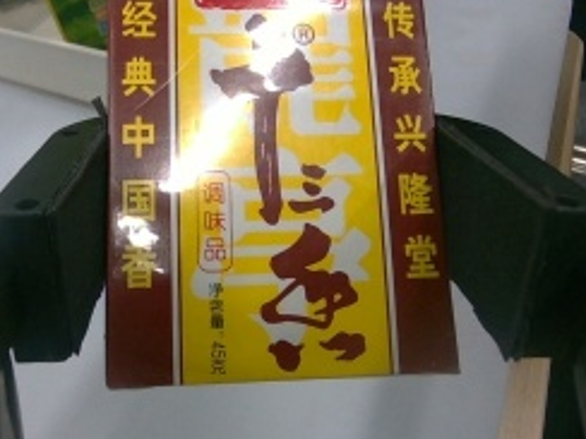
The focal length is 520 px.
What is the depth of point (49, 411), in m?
0.190
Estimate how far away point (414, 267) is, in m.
0.081
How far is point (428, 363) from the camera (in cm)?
7.9
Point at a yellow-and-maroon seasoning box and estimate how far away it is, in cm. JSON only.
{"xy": [277, 279], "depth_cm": 7.8}
